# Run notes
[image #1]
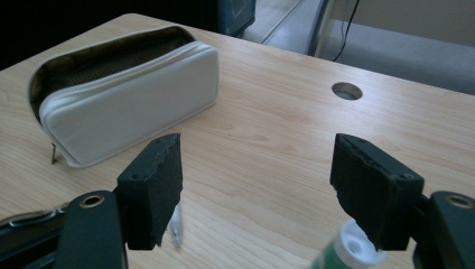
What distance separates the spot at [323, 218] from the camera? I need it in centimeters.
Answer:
25.1
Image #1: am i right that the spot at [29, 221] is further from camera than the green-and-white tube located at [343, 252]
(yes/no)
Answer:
yes
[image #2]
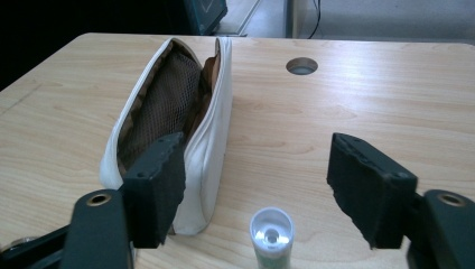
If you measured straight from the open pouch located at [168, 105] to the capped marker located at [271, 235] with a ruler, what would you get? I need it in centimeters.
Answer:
16.9
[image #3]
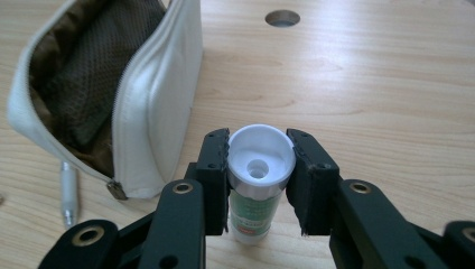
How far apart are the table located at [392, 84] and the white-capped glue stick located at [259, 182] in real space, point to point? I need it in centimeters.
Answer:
23.8
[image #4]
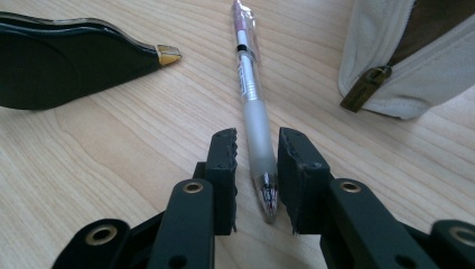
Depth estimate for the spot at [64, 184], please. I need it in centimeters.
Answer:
11.3
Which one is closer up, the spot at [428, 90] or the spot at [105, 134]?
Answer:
spot at [428, 90]
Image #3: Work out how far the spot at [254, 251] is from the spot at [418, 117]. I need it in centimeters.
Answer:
19.3
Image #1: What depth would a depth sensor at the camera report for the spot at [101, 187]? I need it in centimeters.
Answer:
26.8
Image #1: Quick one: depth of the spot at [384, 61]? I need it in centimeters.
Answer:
176.1
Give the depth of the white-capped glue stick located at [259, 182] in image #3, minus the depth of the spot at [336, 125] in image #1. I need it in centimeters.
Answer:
-26.2
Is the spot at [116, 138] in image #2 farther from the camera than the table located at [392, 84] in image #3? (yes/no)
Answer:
no
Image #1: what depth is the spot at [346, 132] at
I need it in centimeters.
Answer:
33.6
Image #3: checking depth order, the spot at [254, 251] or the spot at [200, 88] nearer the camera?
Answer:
spot at [254, 251]
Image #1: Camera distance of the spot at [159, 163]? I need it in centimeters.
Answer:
7.8
